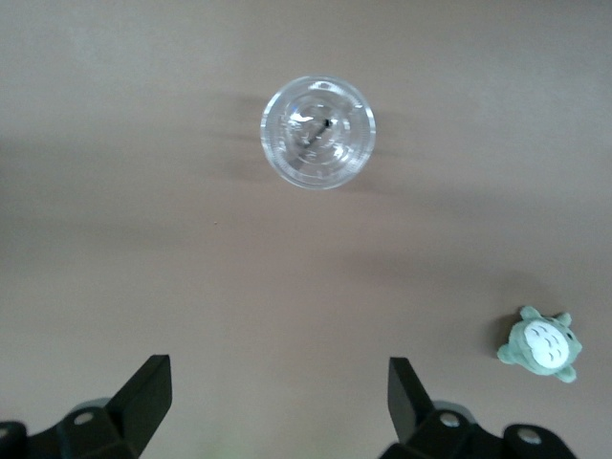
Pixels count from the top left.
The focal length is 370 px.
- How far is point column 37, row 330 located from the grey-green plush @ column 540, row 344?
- Roughly 28.3 inches.
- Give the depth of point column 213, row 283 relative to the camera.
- Roughly 20.6 inches.
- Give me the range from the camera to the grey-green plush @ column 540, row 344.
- Roughly 19.6 inches.
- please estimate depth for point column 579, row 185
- Roughly 19.2 inches.
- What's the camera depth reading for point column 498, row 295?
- Roughly 21.2 inches.
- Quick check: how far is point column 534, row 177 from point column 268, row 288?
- Roughly 15.3 inches.
